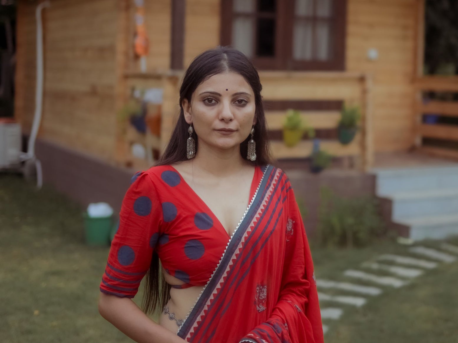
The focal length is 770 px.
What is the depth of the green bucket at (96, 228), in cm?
699.6
